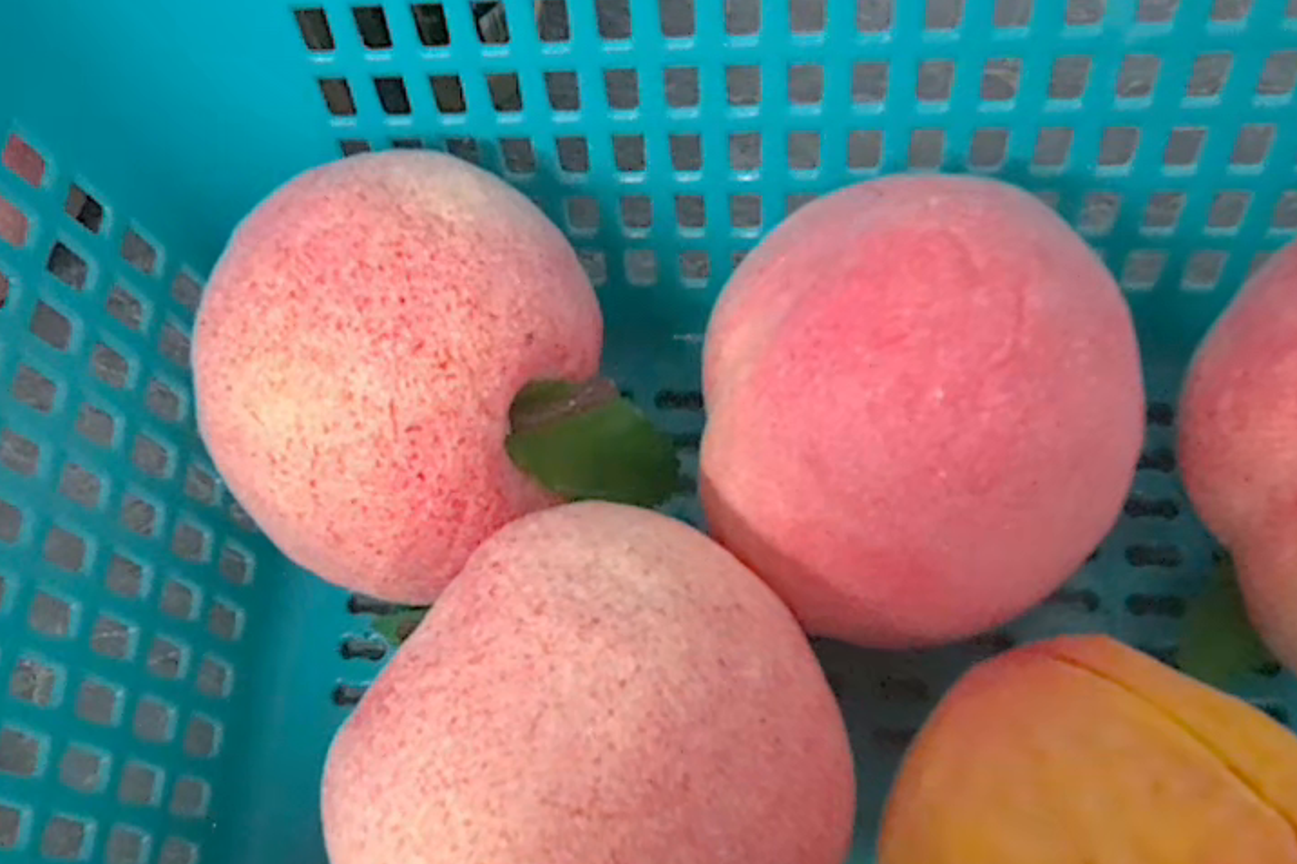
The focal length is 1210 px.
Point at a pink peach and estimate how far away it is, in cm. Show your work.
Location: (922, 375)
Edges: (709, 412), (1143, 412)
Size in the image = 1143 - 709 = 434 px
Actual size ~ 6.6 cm
Distance = focal length * actual size / size in the image = 1210 * 6.6 / 434 = 18.4 cm
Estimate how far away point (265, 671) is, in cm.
24.4
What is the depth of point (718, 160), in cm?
21.8
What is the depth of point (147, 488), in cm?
21.8
